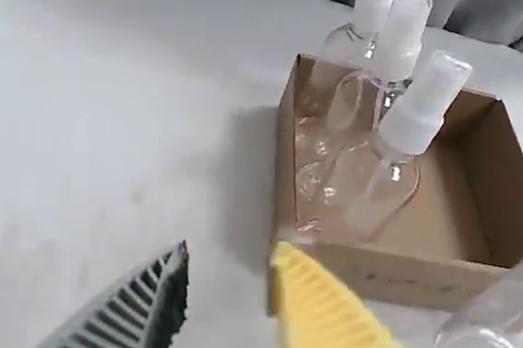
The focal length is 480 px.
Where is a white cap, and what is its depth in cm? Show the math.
Position in the image: (414, 120)
Endpoints: (395, 148), (454, 58)
Apparent size = √((454 − 395)² + (148 − 58)²) = 108 px
Actual size ≈ 4.5 cm
Distance = focal length × actual size / apparent size = 480 × 4.5 / 108 = 20.0 cm
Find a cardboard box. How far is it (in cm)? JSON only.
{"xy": [475, 218], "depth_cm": 34.7}
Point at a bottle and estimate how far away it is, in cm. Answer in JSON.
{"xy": [371, 179], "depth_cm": 23.5}
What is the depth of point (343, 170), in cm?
24.4
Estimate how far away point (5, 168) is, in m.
0.298
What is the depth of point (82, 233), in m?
0.280
